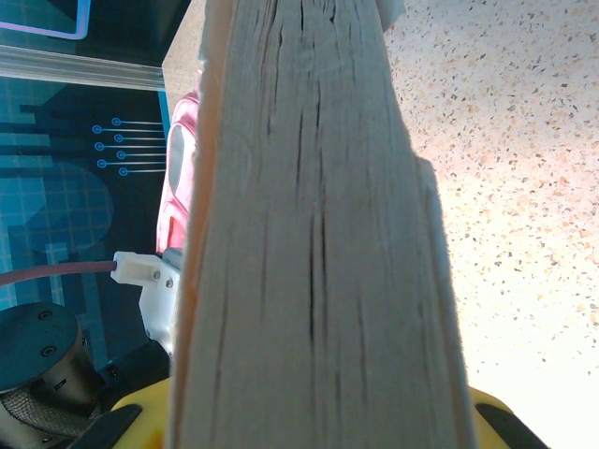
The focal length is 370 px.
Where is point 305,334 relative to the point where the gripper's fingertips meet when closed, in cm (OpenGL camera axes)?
(-0.1, 1.8, 3.5)

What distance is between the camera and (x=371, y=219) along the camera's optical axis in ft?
0.212

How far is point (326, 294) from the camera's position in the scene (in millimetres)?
60

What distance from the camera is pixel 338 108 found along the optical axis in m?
0.072

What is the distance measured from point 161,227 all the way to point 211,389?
1.854 feet

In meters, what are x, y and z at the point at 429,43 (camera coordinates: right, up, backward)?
(0.090, 0.130, -0.255)

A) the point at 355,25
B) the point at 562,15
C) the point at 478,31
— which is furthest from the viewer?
the point at 478,31

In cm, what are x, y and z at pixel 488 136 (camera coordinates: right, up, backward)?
(11.8, 5.8, -22.9)

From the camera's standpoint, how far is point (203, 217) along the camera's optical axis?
6.4 cm

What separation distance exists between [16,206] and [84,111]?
230mm

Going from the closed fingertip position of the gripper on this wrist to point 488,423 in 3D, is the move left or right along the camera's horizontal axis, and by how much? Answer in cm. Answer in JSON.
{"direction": "right", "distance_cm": 2.8}

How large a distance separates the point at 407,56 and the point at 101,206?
26.97 inches

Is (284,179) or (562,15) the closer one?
(284,179)

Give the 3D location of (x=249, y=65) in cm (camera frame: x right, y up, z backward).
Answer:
(-1.1, 3.4, -7.5)

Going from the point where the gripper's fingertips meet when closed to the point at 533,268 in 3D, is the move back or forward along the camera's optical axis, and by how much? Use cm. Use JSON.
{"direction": "forward", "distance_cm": 12.2}

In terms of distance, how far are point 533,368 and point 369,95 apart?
0.225 m

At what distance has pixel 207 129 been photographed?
7.1 centimetres

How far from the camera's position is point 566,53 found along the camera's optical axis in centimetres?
19.0

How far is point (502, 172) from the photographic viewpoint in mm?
224

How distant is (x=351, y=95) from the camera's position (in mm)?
73

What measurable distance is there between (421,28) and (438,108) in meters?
0.059

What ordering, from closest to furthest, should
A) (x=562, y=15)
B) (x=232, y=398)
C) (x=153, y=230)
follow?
(x=232, y=398)
(x=562, y=15)
(x=153, y=230)

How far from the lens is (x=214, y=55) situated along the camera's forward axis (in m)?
0.076

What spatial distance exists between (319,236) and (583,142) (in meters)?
0.196

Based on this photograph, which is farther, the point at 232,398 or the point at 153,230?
the point at 153,230

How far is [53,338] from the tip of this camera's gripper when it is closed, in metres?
0.172
